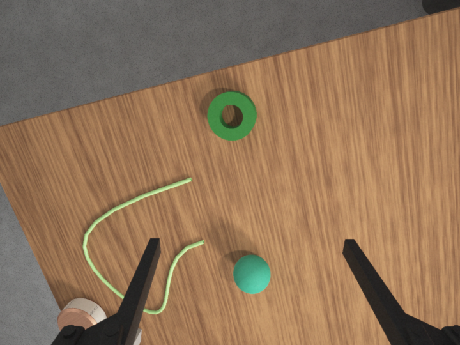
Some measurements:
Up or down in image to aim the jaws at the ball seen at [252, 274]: down
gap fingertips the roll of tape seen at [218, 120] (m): 0.277
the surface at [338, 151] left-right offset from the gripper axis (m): right by 0.137
